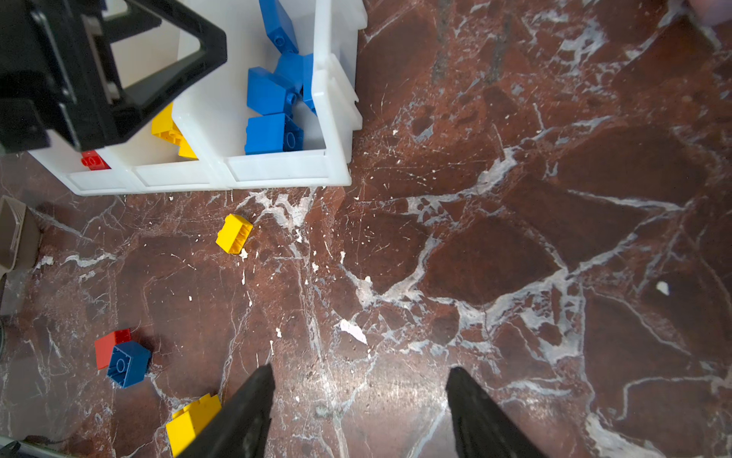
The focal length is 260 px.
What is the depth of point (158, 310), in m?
0.296
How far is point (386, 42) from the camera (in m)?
0.231
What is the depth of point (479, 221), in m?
0.192
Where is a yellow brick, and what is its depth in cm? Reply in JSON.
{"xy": [233, 233], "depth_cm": 24.9}
